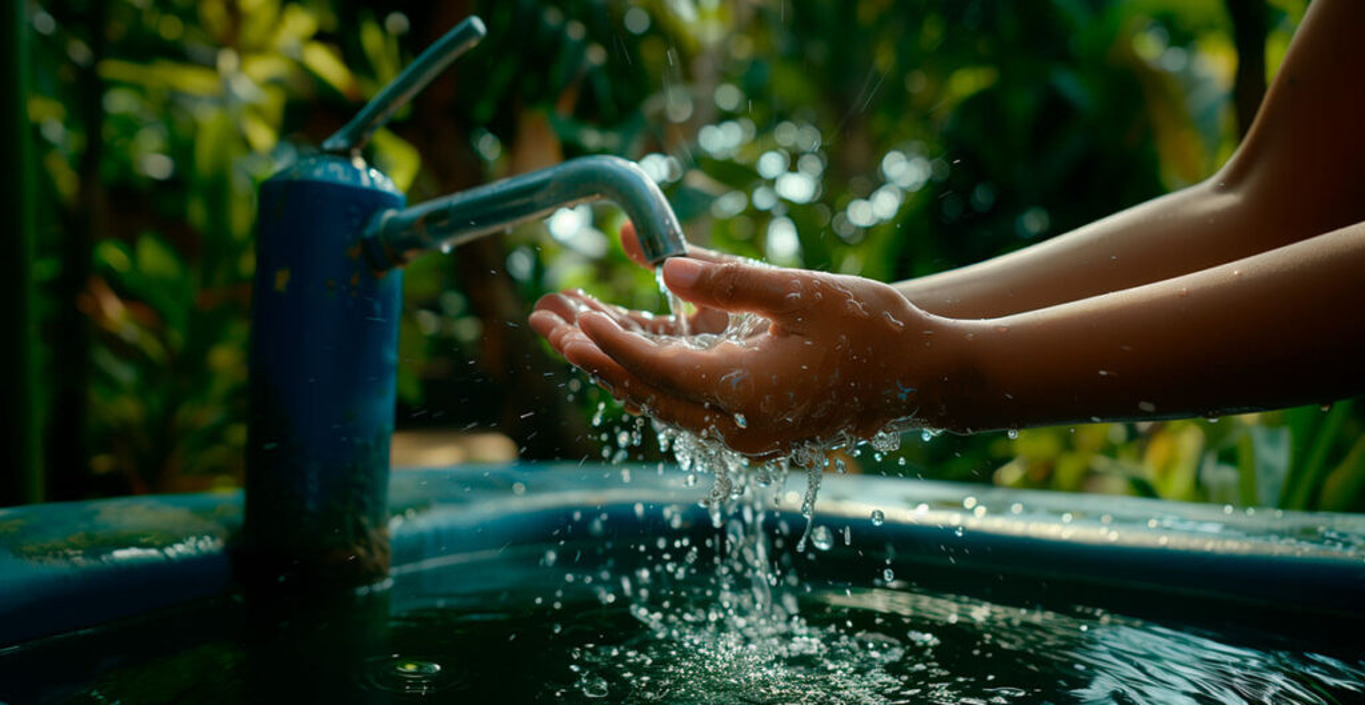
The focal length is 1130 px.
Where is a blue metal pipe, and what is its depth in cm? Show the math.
Location: (321, 376)
Endpoints: (317, 581), (325, 156)
Apparent size = √((325 - 317)² + (581 - 156)²) = 425 px
Actual size ≈ 18.9 cm
Distance from the camera = focal length × actual size / apparent size = 1130 × 18.9 / 425 = 50.3 cm
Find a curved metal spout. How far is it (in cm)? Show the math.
Location: (524, 207)
Endpoints: (365, 231), (661, 195)
Apparent size = √((661 - 365)² + (231 - 195)²) = 298 px
Actual size ≈ 12.2 cm
Distance from the camera = focal length × actual size / apparent size = 1130 × 12.2 / 298 = 46.3 cm
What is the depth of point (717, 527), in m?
0.646
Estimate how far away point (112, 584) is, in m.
0.457
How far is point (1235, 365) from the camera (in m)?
0.380
